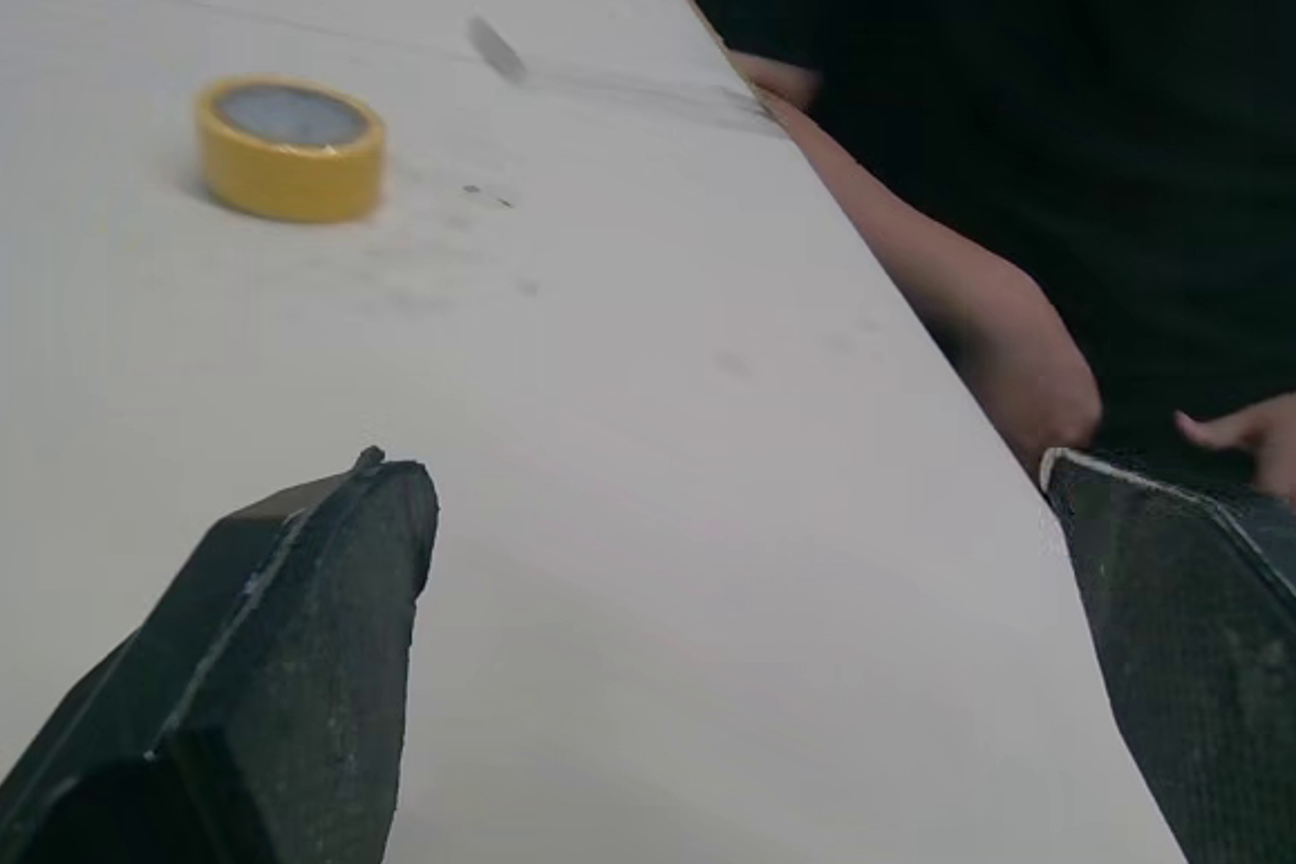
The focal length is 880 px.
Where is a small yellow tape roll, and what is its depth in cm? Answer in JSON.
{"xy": [289, 146], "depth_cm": 25.2}
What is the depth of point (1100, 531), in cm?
9.0
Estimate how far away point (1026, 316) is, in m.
0.59
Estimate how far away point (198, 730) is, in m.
0.06
